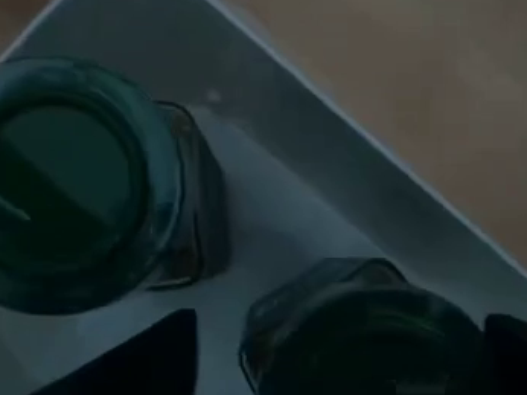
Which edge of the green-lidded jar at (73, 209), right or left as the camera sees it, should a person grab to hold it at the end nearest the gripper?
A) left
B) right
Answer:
B) right
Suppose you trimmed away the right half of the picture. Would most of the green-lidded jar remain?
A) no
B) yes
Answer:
B) yes
